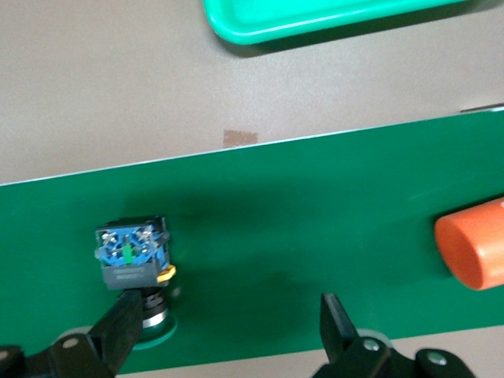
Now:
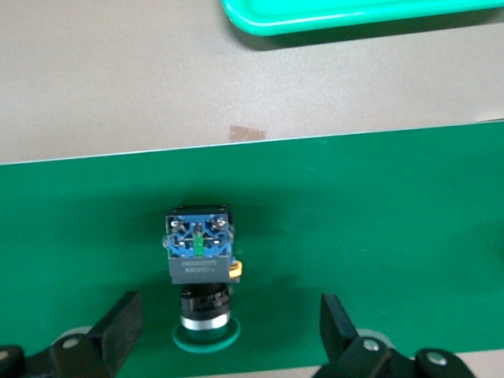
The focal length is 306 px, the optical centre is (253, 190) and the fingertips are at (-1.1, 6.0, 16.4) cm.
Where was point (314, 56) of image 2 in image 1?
[299, 58]
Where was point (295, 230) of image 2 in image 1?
[289, 228]
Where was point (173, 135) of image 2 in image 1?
[171, 143]
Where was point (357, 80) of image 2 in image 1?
[341, 78]
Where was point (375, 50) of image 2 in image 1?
[357, 48]
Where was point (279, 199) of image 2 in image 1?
[269, 200]
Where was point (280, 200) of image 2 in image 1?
[271, 200]
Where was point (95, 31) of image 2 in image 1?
[93, 51]
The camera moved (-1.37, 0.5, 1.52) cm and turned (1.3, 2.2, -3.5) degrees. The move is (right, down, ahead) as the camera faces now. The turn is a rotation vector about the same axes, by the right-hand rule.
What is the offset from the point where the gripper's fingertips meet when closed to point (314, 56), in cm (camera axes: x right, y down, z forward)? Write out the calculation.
Same point in image 1: (299, 58)
Lens distortion: small
Without the rotation = (299, 58) rotated by (-1.3, -2.2, 3.5) degrees = (294, 69)
Parallax in x = 294 − 314 = -20 px
Pixels from centre = 294 − 253 = 41 px
Depth = (focal length × move right − pixels from centre × move ahead) ÷ parallax = (306 × (-1.37) − 41 × 1.52) ÷ (-20) = (-419.22 − 62.32) ÷ (-20) = -481.54 ÷ (-20) = 24.1 cm
Right of the camera = (x − centre x) × depth ÷ focal length = (314 − 253) × 24.1 ÷ 306 = 4.8 cm
Down from the camera = (y − centre y) × depth ÷ focal length = (56 − 190) × 24.1 ÷ 306 = -10.6 cm
Offset = (right, down, depth) − fingertips = (4.8, -10.6, 24.1) − (-1.1, 6.0, 16.4) = (5.9, -16.6, 7.7) cm
Between the fingers? no
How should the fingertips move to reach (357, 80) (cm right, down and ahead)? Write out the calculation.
Same point in image 1: (341, 78)
Lens distortion: small
Without the rotation = (341, 78) rotated by (-1.3, -2.2, 3.5) degrees = (334, 92)
Parallax in x = 334 − 357 = -23 px
Pixels from centre = 334 − 253 = 81 px
Depth = (focal length × move right − pixels from centre × move ahead) ÷ parallax = (306 × (-1.37) − 81 × 1.52) ÷ (-23) = (-419.22 − 123.12) ÷ (-23) = -542.34 ÷ (-23) = 23.6 cm
Right of the camera = (x − centre x) × depth ÷ focal length = (357 − 253) × 23.6 ÷ 306 = 8.0 cm
Down from the camera = (y − centre y) × depth ÷ focal length = (80 − 190) × 23.6 ÷ 306 = -8.5 cm
Offset = (right, down, depth) − fingertips = (8.0, -8.5, 23.6) − (-1.1, 6.0, 16.4) = (9.1, -14.5, 7.2) cm
Between the fingers? no
